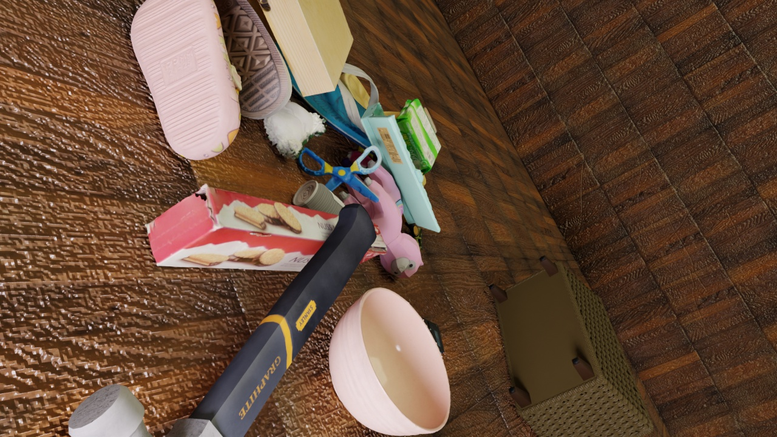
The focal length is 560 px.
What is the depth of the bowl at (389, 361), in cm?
56.9
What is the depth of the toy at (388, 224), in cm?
79.0
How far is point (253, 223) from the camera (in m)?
0.525
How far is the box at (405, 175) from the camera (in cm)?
82.7
